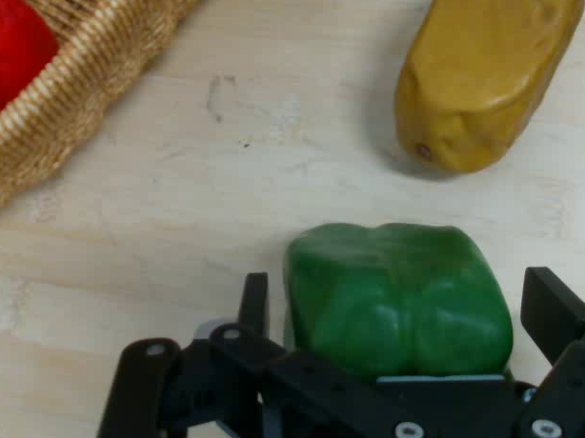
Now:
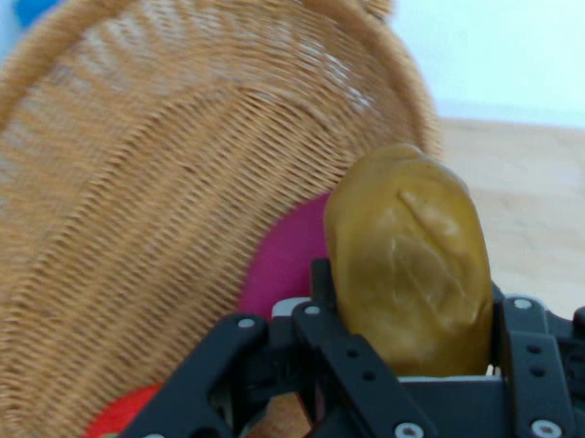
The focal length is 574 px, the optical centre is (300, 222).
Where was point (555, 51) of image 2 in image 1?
out of view
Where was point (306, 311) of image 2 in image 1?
on the gripper
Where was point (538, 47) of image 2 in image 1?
out of view
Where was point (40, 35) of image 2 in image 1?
out of view
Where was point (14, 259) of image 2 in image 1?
out of view
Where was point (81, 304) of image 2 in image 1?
out of view
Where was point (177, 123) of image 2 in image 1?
out of view
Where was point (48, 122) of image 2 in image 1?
out of view
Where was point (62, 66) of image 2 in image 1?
out of view
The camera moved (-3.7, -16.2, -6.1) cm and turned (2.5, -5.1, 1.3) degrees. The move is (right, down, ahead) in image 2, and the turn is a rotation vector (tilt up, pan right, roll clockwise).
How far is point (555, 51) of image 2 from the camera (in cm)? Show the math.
Match in image 1: out of view, so can't triangulate
Estimated depth ≈ 36.5 cm
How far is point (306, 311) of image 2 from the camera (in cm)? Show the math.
Match in image 1: it moves with the camera, so can't triangulate
Estimated depth ≈ 14.8 cm
